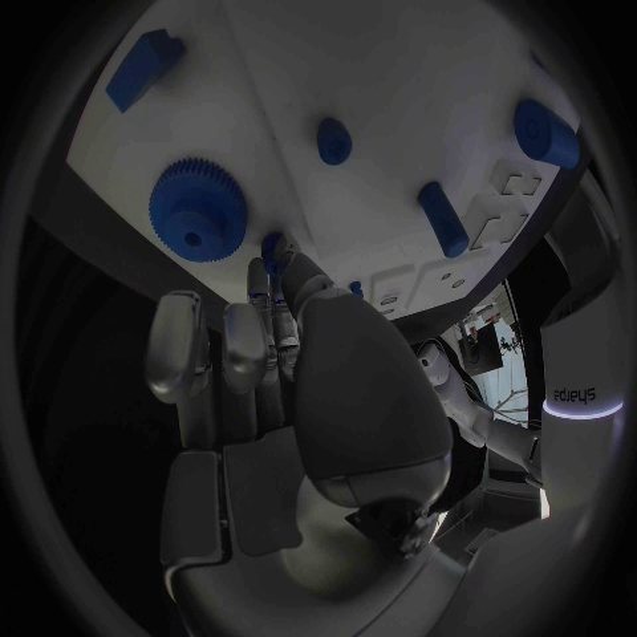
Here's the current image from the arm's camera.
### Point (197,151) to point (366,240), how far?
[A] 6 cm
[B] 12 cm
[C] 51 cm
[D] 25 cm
[B] 12 cm

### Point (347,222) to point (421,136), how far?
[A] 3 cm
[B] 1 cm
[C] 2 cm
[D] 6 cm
[D] 6 cm

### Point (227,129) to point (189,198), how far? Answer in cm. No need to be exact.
3 cm

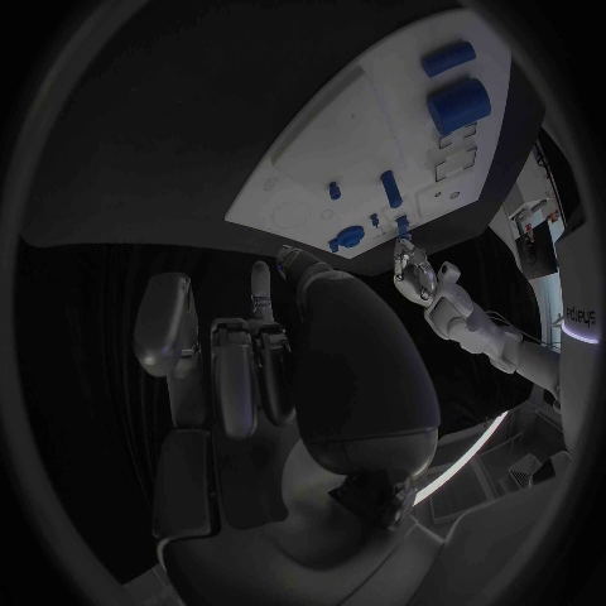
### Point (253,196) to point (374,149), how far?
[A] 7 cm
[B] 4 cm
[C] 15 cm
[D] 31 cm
[C] 15 cm

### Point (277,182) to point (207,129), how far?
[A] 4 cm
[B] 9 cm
[B] 9 cm

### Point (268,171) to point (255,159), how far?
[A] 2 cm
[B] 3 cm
[A] 2 cm

